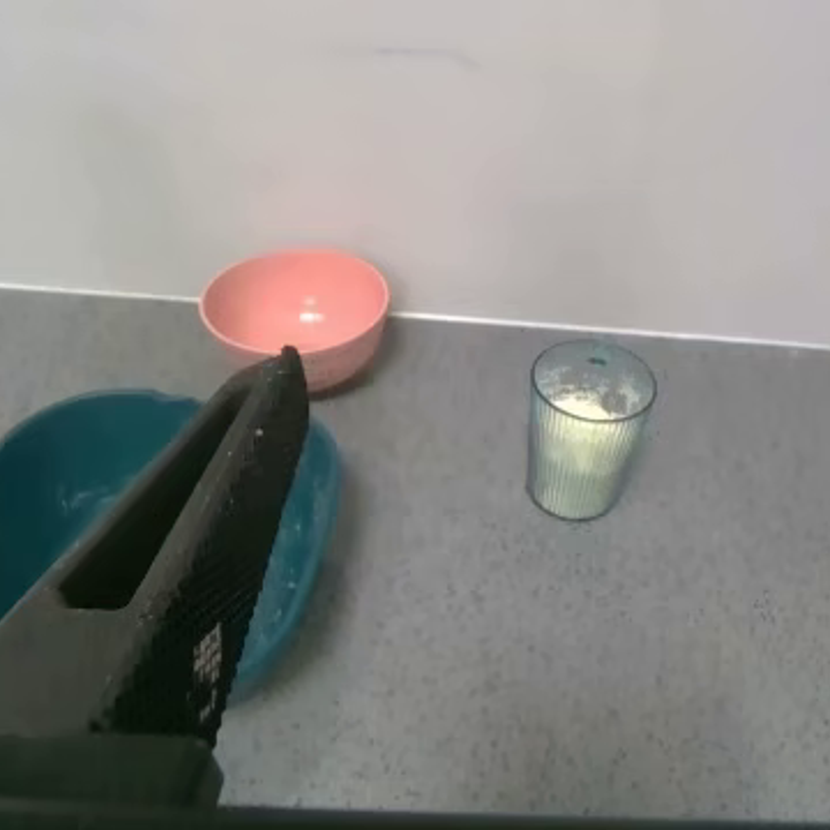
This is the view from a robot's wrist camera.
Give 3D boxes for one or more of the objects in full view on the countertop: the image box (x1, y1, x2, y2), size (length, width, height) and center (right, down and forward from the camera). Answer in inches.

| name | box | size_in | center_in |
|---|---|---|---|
| ribbed glass cup | [528, 341, 657, 519] | [3.1, 2.9, 4.3] | [4.7, 0.7, 20.4] |

